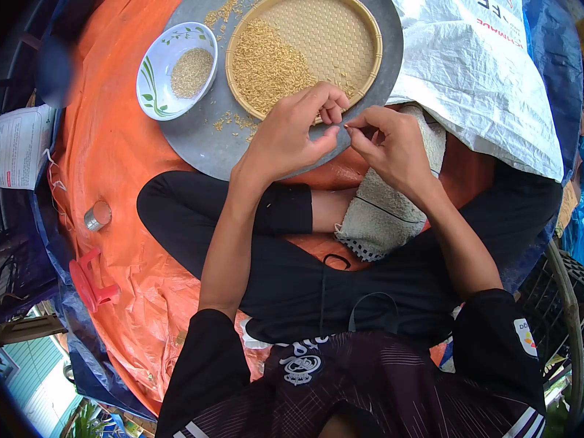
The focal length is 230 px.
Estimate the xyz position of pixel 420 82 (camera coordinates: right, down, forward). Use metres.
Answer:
(0.209, -0.226, 0.274)

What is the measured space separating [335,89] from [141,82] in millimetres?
400

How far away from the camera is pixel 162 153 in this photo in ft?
1.349

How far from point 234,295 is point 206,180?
0.208 m

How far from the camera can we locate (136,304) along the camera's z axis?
615mm

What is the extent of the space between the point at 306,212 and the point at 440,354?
1.540 feet

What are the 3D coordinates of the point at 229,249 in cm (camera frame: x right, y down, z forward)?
(-8.1, 4.0, 28.3)

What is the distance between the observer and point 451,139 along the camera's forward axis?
1.137 ft

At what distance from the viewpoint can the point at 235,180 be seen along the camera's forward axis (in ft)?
0.842

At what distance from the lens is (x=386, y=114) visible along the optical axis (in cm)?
21.2

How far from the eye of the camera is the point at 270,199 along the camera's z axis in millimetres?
364

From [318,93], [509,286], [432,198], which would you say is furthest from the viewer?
[509,286]

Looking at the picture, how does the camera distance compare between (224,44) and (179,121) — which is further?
(179,121)

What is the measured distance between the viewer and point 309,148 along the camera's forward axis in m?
0.236

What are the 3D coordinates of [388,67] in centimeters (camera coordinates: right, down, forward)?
(13.8, -22.3, 25.1)

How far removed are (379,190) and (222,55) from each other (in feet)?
1.291

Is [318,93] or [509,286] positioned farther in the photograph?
[509,286]

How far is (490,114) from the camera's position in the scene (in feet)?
0.673

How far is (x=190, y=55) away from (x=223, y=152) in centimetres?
23.4

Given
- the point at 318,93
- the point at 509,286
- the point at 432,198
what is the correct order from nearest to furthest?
1. the point at 318,93
2. the point at 432,198
3. the point at 509,286

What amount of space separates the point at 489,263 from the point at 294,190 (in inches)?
13.35

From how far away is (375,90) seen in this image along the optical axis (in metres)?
0.276

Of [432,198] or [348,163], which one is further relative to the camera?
[348,163]
